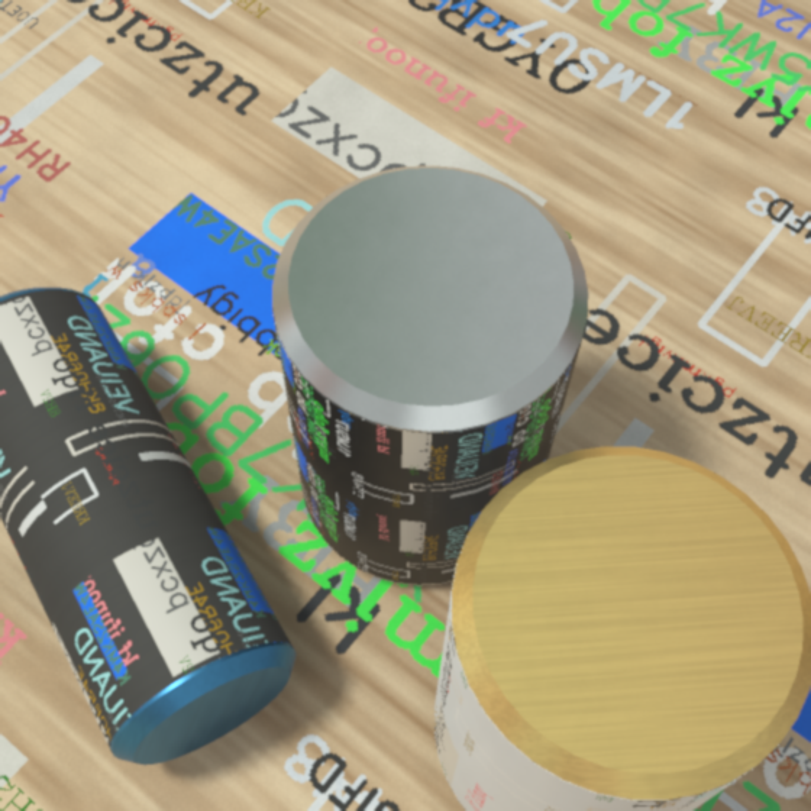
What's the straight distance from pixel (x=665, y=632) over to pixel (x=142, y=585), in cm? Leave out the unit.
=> 13.3
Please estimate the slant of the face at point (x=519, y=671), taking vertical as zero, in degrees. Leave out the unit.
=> 90
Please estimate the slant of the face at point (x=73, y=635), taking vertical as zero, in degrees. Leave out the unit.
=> 35
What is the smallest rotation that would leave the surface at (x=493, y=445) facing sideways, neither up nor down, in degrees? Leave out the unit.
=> 0
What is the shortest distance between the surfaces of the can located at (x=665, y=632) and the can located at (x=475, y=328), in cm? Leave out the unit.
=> 1.3
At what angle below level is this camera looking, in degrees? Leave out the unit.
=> 62
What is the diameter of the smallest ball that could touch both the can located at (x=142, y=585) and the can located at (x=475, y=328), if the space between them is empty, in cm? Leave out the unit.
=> 2.5
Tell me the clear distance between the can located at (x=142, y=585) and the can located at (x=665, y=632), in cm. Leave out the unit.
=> 3.9
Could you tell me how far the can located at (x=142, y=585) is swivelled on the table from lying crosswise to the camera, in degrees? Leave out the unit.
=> 59
